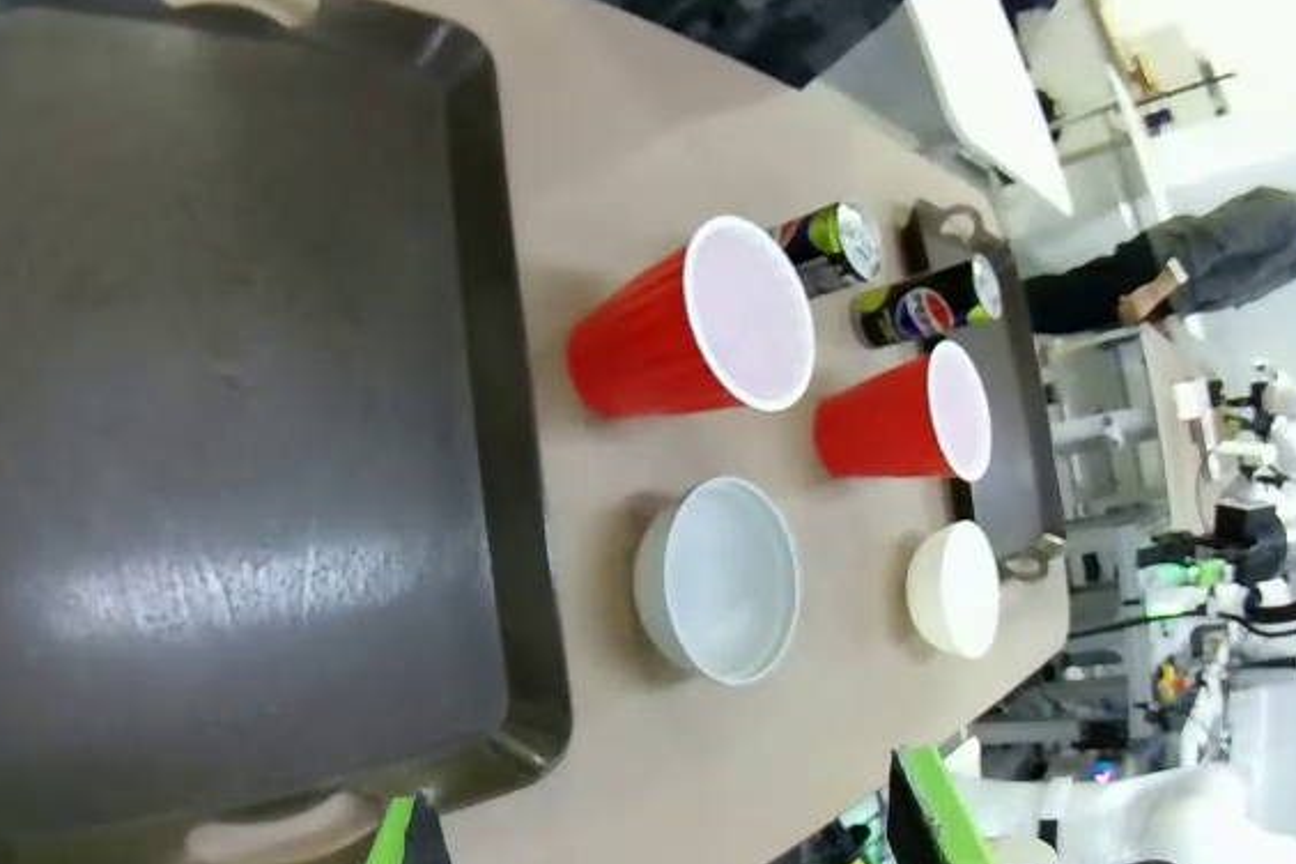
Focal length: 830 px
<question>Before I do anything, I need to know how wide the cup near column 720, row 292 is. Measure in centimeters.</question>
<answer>7.7 cm</answer>
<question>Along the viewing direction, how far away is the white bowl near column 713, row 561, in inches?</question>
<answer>19.2 in</answer>
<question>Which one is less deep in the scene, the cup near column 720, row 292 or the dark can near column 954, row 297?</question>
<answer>the cup</answer>
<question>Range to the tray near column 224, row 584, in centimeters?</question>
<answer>30.2 cm</answer>
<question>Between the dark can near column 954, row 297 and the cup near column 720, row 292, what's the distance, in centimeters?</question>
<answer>28.5 cm</answer>
